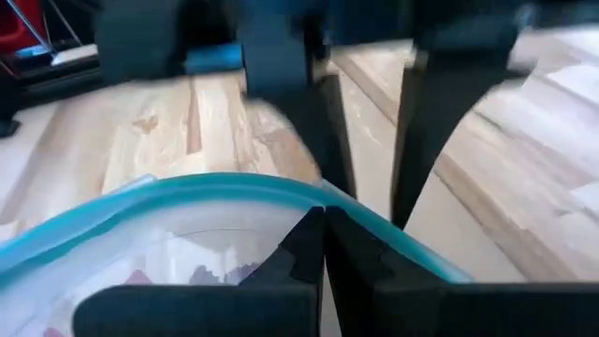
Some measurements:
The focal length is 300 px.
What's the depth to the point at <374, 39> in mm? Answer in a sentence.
The camera is 91 mm from the point at <374, 39>.

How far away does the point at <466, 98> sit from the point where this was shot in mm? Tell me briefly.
Roughly 94 mm from the viewpoint.

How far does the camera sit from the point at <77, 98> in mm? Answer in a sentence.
Its depth is about 288 mm.

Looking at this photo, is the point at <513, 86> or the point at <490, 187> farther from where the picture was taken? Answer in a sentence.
The point at <513, 86> is farther.

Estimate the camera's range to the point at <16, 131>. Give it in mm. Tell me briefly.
Depth: 264 mm.

